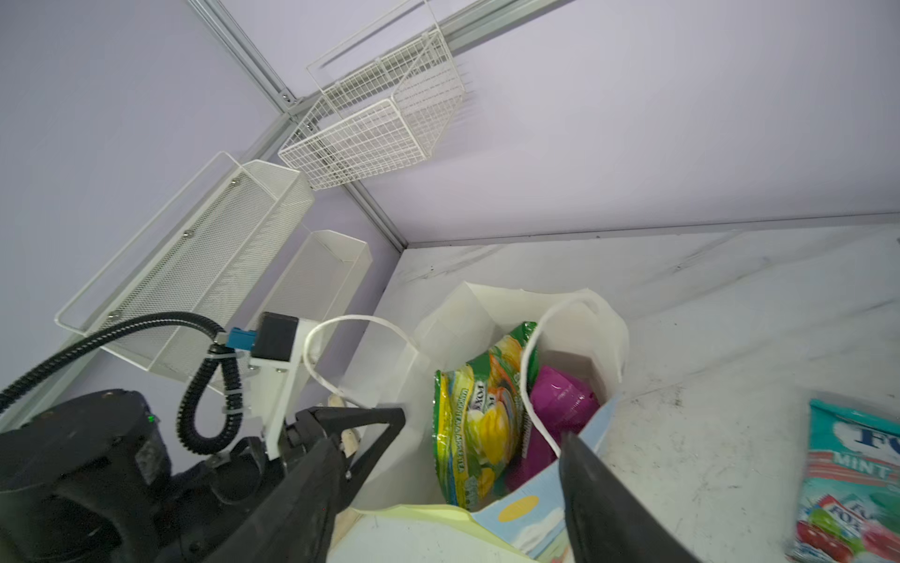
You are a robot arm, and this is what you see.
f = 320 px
the green packet at [477, 414] side relative to gripper (left/right) = right
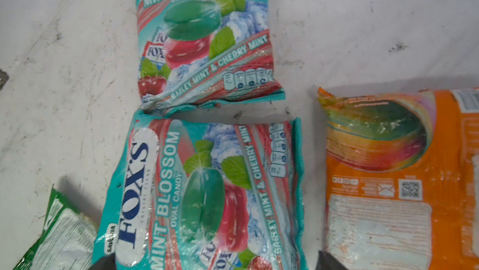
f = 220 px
the orange packet at [431, 203] side relative to gripper (left/right) = right
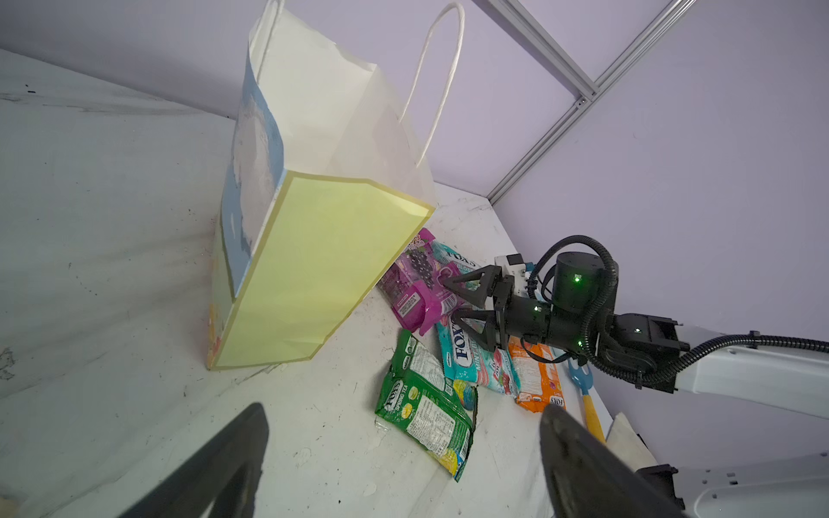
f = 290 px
the paper bag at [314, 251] side relative to gripper (left/right) = left
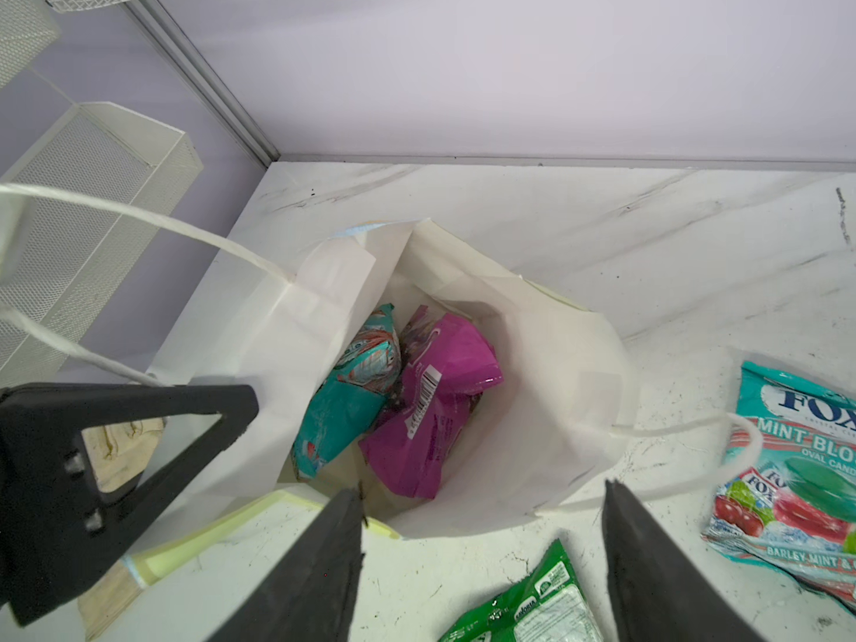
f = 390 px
the teal packet at [347, 396] side relative to gripper (left/right) = left
